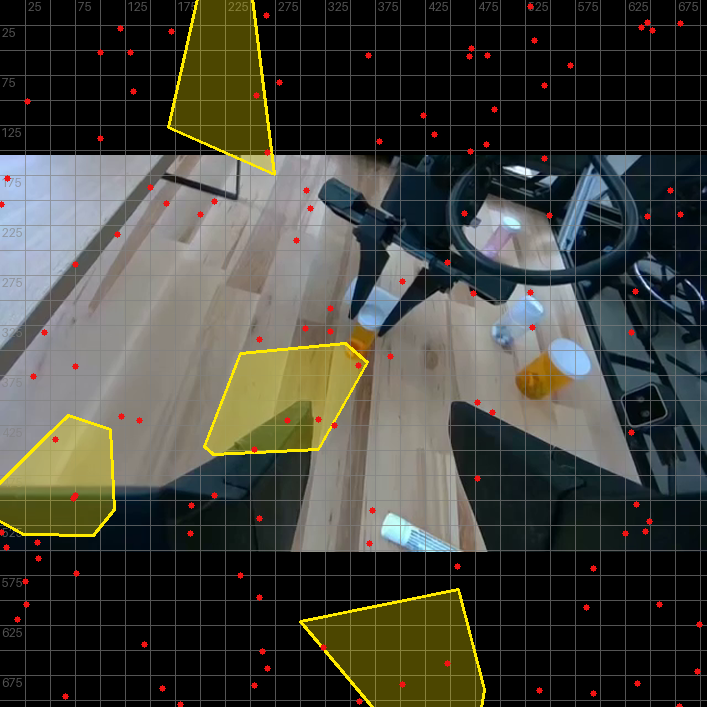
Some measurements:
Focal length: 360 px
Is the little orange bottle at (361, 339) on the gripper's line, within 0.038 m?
No.
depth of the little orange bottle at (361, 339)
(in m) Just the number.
0.348
